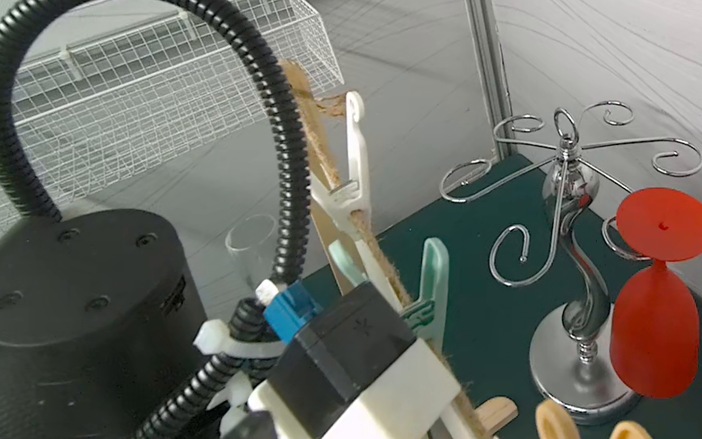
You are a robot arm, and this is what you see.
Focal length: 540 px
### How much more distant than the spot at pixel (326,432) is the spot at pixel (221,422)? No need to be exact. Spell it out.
Sixty-three millimetres.

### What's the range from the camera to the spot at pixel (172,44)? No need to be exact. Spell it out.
Seven hundred thirteen millimetres.

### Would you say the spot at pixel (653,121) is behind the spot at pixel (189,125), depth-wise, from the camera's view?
No.

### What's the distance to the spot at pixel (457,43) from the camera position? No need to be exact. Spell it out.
Eight hundred forty-six millimetres.

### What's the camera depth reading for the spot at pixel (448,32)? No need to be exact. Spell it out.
Eight hundred thirty-two millimetres.

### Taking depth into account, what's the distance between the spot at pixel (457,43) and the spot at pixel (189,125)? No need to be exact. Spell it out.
Three hundred ninety-two millimetres.

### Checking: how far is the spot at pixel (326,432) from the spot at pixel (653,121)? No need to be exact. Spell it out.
Five hundred fifty-two millimetres.

